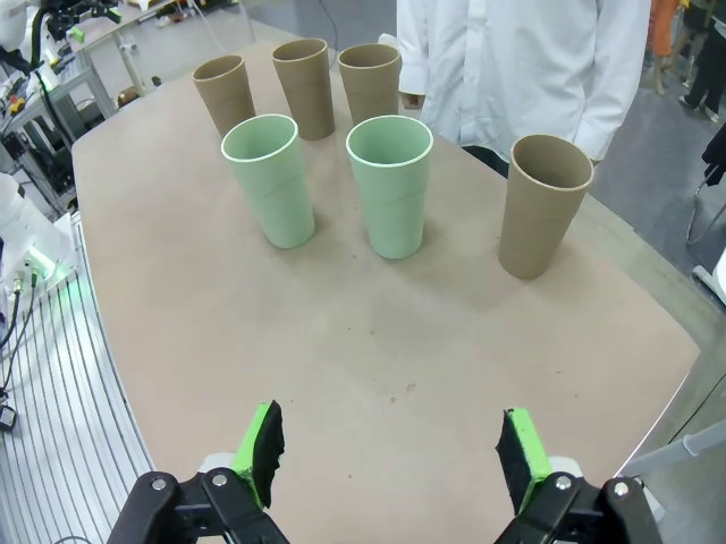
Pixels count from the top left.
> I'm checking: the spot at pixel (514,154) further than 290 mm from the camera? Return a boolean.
True
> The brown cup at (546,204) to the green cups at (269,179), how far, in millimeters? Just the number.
289
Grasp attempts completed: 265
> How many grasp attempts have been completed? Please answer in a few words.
265 grasp attempts
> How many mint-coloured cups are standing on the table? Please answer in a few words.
Two cups
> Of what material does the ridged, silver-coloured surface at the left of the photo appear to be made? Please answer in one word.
Metal
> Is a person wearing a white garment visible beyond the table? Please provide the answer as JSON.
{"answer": "yes"}
